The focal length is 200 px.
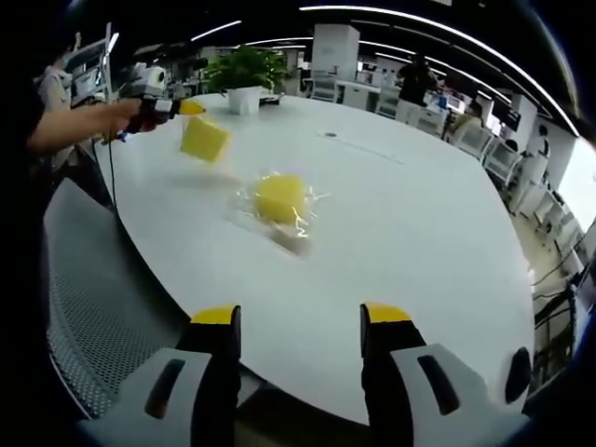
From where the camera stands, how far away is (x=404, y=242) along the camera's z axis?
28.1 centimetres

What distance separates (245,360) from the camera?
6.18 inches

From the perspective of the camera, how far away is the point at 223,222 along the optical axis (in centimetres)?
29.4

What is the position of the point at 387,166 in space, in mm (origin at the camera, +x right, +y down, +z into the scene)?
(230, -141, 464)

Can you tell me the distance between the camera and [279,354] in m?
0.17

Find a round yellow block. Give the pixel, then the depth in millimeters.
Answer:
(280, 197), 280 millimeters

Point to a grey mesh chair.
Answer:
(98, 308)

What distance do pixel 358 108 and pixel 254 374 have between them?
3.33 meters

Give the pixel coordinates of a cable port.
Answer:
(328,135)

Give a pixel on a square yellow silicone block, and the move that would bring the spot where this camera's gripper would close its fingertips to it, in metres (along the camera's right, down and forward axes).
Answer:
(205, 139), offset (-0.185, -0.205, 0.185)

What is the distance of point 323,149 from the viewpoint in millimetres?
500

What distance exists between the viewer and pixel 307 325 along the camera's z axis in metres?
0.19

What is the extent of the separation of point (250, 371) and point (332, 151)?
0.50 m

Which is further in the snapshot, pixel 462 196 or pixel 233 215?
pixel 462 196

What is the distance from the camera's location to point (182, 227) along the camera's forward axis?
0.918ft

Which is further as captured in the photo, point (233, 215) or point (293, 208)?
point (233, 215)

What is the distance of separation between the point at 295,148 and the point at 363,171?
0.617ft

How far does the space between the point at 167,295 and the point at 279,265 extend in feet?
0.52

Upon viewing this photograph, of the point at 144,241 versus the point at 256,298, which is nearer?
the point at 256,298

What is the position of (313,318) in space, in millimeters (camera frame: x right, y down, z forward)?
(15, 108, 198)

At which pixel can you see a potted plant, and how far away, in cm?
(244, 69), 58.5 cm

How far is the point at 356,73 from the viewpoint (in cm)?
410.9

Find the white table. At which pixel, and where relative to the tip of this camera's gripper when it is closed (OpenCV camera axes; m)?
(410, 214), offset (0.197, -0.066, 0.203)
